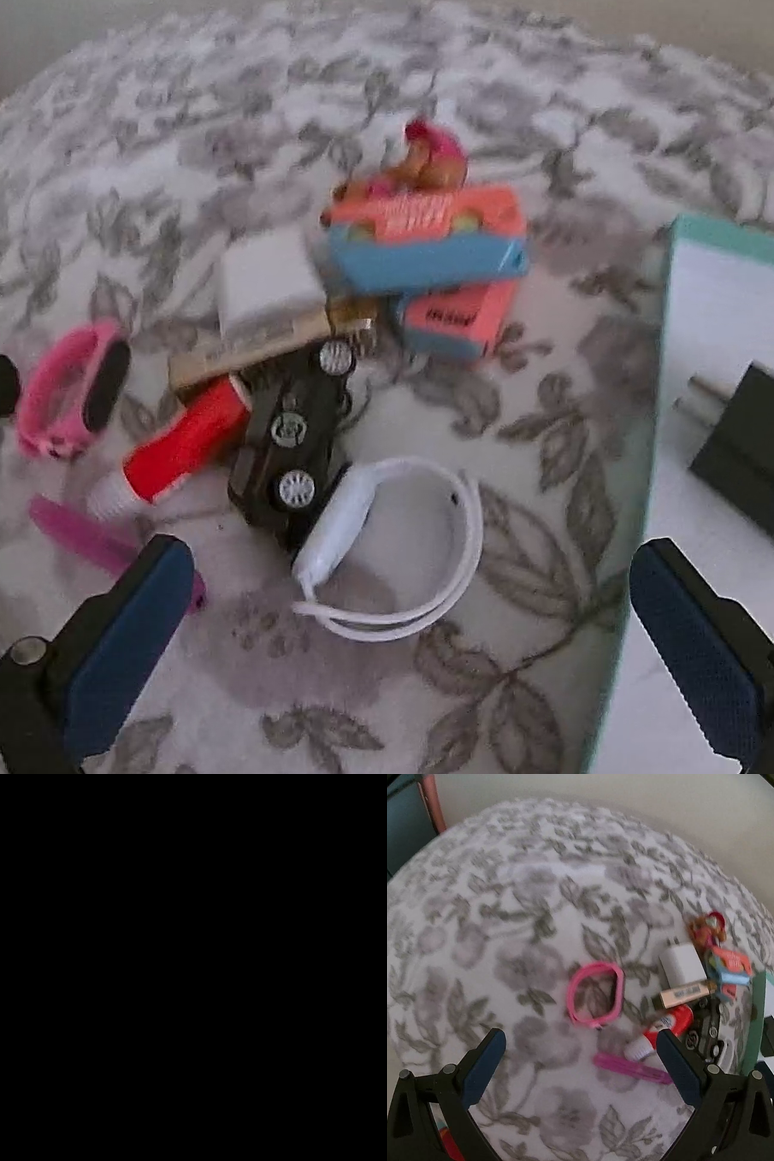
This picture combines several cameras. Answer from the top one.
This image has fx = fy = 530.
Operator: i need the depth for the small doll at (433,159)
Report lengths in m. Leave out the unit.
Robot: 0.21
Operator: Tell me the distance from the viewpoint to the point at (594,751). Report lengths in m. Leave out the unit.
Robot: 0.10
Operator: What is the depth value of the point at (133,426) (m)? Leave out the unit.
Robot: 0.20
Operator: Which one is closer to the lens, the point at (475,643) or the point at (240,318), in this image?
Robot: point at (475,643)
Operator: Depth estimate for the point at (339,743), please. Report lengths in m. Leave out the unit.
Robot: 0.13
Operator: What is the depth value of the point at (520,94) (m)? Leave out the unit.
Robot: 0.29
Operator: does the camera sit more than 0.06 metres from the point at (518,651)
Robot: Yes.
